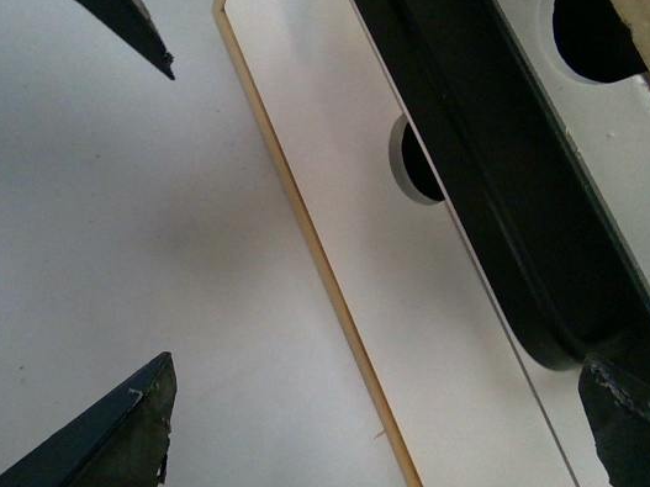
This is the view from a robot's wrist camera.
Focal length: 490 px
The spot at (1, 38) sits 10.4 inches from the camera.
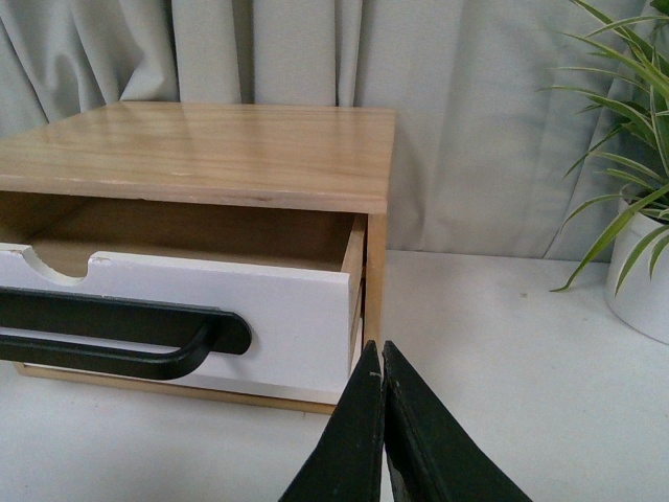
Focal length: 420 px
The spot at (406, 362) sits 3.5 inches from the camera.
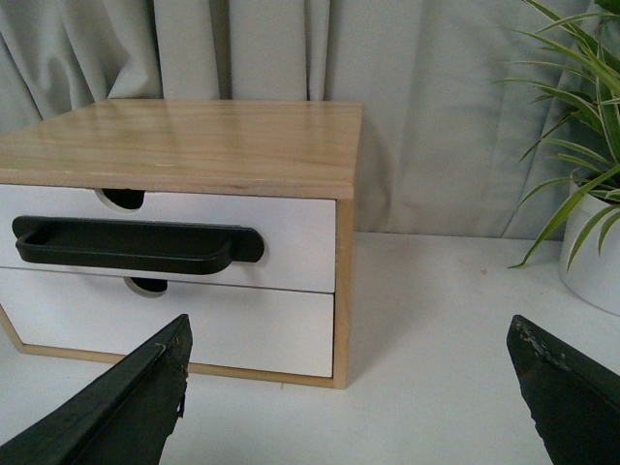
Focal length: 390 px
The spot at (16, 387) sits 14.6 inches from the camera.
